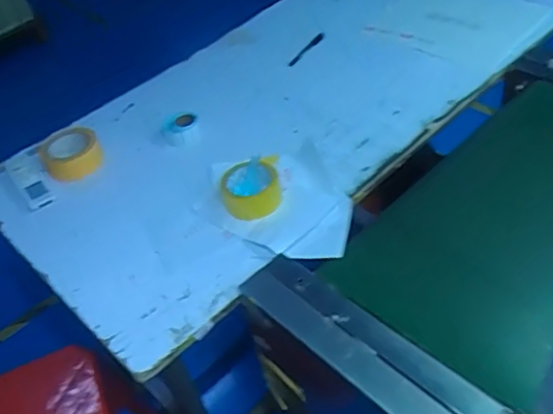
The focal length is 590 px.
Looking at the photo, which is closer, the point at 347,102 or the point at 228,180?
the point at 228,180

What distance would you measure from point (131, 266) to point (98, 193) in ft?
0.691

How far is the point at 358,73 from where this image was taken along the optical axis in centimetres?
129.1

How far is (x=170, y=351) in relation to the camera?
82.3cm

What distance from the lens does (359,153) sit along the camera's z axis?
1.076 m

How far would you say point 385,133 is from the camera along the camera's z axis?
1.109 m

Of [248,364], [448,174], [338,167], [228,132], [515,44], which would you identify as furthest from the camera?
[248,364]

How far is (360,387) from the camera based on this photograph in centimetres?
71.2

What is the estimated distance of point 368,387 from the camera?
0.714 meters

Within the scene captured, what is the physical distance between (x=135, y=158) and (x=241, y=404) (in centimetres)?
93.9

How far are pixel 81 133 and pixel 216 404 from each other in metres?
0.972

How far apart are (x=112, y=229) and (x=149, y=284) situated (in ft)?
0.514

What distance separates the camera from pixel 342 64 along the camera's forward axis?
1326 millimetres

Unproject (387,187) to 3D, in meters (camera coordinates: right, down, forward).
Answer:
(0.218, -0.039, 1.156)

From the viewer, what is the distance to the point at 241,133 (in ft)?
3.792

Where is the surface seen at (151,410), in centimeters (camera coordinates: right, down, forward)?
(-33.4, 54.3, 156.6)

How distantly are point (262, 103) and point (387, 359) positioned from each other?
0.679m

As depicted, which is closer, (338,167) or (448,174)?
(448,174)

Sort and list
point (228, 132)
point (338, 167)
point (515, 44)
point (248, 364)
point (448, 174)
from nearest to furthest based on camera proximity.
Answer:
point (448, 174)
point (338, 167)
point (228, 132)
point (515, 44)
point (248, 364)

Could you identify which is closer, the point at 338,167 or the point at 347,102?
the point at 338,167

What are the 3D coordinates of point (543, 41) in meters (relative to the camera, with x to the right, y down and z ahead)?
(0.575, -0.357, 1.266)

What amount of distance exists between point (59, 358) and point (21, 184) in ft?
1.233

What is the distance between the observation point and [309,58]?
52.96 inches
